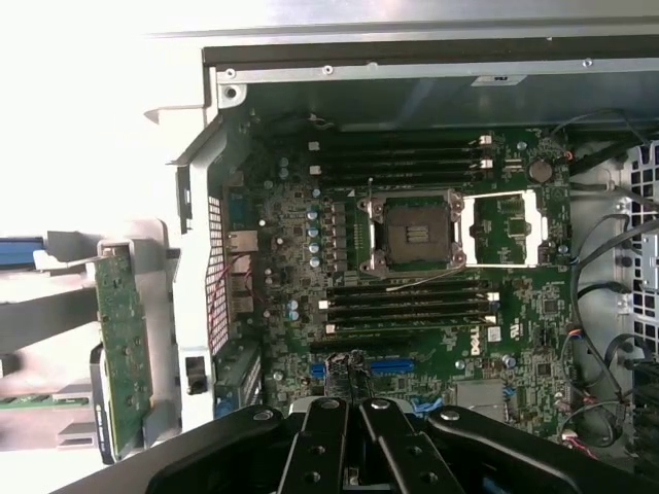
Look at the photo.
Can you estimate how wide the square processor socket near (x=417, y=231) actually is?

6cm

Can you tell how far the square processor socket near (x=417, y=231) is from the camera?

36cm

